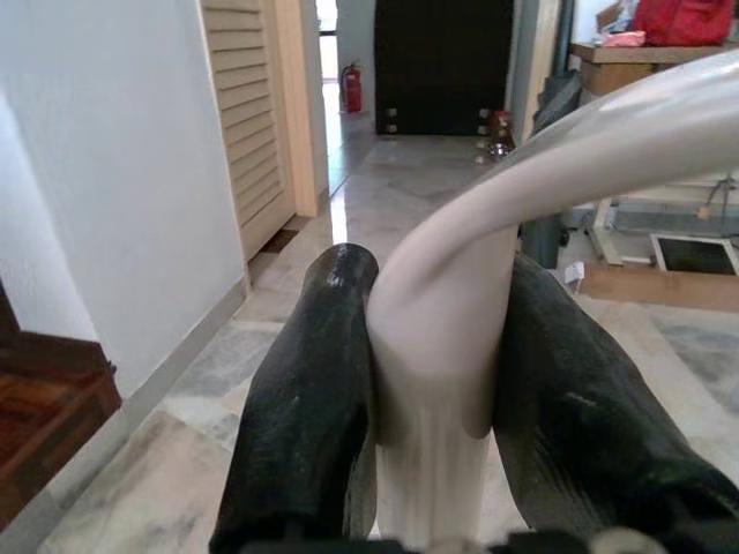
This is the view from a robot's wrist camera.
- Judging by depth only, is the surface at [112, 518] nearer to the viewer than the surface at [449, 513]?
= no
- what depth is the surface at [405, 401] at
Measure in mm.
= 70
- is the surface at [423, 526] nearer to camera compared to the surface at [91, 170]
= yes
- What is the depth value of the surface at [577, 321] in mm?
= 70
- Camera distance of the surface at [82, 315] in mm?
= 858
